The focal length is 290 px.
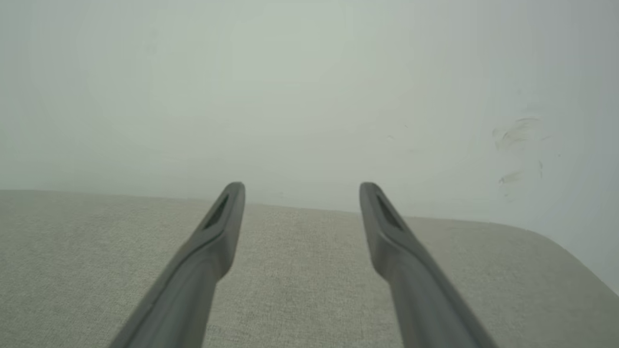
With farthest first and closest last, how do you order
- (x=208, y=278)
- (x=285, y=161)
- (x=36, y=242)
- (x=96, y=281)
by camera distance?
1. (x=285, y=161)
2. (x=36, y=242)
3. (x=96, y=281)
4. (x=208, y=278)

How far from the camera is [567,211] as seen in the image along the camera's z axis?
614 millimetres

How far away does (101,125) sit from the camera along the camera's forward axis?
63.1 cm

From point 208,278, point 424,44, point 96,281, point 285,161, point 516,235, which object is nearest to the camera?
point 208,278

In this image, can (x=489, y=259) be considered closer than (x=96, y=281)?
No

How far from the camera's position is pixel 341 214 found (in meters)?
0.49

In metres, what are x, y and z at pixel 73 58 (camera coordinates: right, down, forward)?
(-0.501, -0.247, 0.582)

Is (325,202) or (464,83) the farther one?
(325,202)

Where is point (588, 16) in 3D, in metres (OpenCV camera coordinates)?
(0.482, -0.272, 0.486)

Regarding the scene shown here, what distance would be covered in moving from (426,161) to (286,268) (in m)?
0.40

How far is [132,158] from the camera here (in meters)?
0.65

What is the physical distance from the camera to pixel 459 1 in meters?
0.50

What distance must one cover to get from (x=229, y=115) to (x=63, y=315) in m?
0.43

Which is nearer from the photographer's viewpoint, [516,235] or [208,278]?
[208,278]

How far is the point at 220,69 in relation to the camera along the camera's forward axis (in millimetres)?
567

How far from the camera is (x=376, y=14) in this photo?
0.51 m

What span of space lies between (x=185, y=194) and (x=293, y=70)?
37.8 cm

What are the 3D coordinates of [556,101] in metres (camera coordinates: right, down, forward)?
(0.461, -0.136, 0.539)

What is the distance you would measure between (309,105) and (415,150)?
235mm

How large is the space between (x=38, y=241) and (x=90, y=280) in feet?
0.46

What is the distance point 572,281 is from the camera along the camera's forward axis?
0.35m

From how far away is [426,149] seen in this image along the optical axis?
0.59 m

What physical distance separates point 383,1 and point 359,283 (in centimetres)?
46.9
